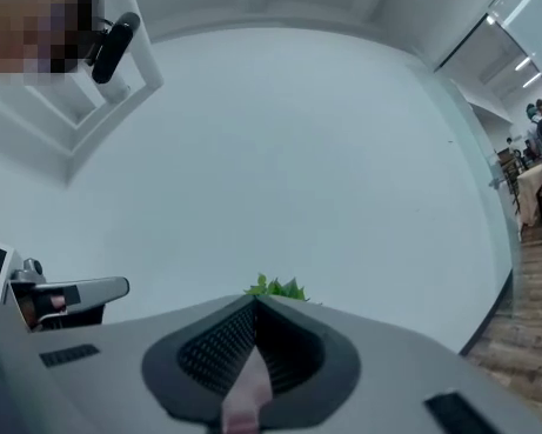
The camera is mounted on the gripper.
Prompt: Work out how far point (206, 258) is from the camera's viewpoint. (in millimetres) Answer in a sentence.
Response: The camera sees point (206, 258) at a depth of 544 millimetres.

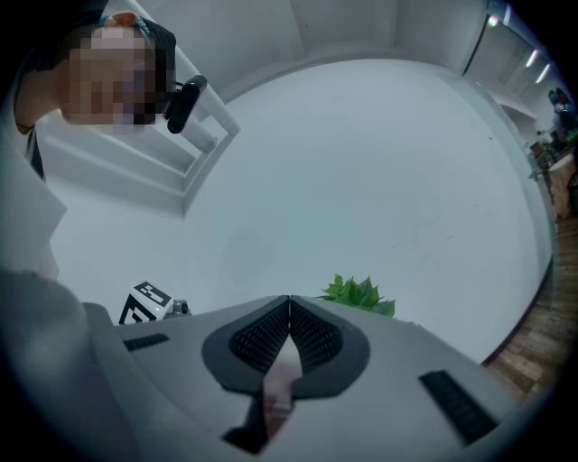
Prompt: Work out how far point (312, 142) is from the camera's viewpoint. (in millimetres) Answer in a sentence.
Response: The camera sees point (312, 142) at a depth of 567 millimetres.

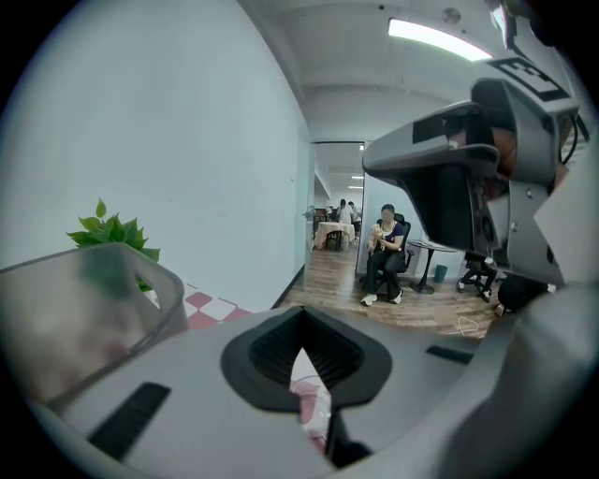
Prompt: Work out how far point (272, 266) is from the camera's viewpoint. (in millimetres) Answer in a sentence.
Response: The camera sees point (272, 266) at a depth of 1254 millimetres.

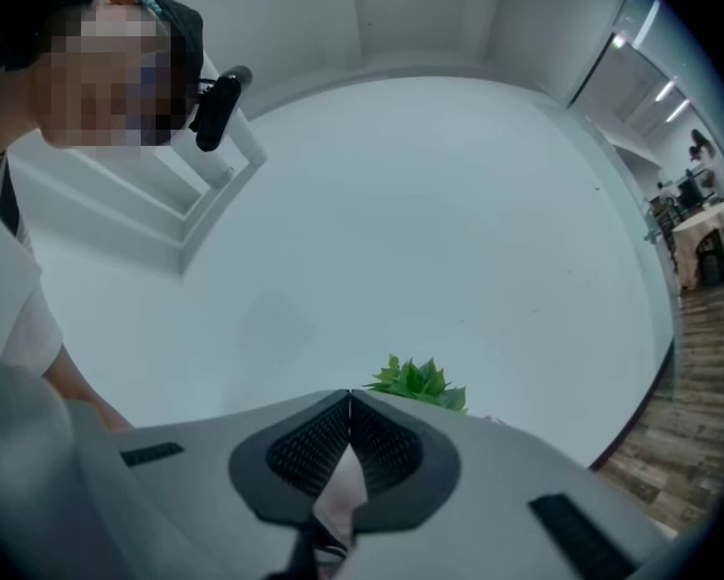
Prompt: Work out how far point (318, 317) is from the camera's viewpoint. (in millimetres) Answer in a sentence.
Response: The camera sees point (318, 317) at a depth of 544 millimetres.

